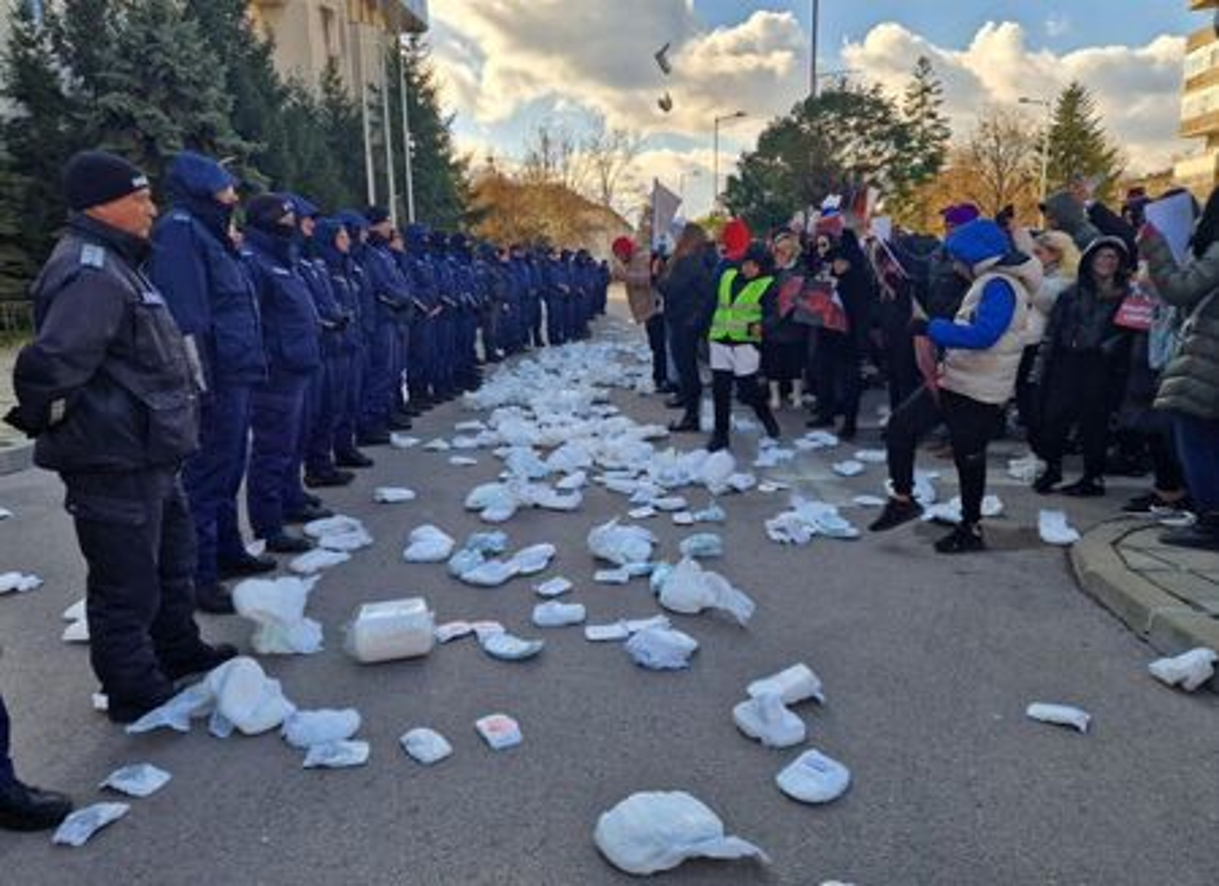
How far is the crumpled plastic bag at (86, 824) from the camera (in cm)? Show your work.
Edge pixels: (54, 844), (116, 800)
Actual span: about 23.4 cm
Span in the image = sqrt((116 - 54)^2 + (844 - 800)^2) = 76 px
Focal length: about 950 px
Depth = focal length * actual span / span in the image = 950 * 23.4 / 76 = 292.5 cm
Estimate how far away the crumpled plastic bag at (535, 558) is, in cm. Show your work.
Edge pixels: (512, 568), (556, 549)
Actual span: about 27.5 cm
Span in the image = sqrt((556 - 512)^2 + (568 - 549)^2) = 48 px
Depth = focal length * actual span / span in the image = 950 * 27.5 / 48 = 544.3 cm
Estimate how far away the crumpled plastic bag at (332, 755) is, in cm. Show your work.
Edge pixels: (304, 757), (370, 752)
Actual span: about 23.4 cm
Span in the image = sqrt((370 - 304)^2 + (757 - 752)^2) = 66 px
Depth = focal length * actual span / span in the image = 950 * 23.4 / 66 = 336.8 cm
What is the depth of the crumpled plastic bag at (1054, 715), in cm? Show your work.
Edge pixels: (1026, 707), (1090, 723)
Actual span: about 24.9 cm
Span in the image = sqrt((1090 - 1026)^2 + (723 - 707)^2) = 66 px
Depth = focal length * actual span / span in the image = 950 * 24.9 / 66 = 358.4 cm
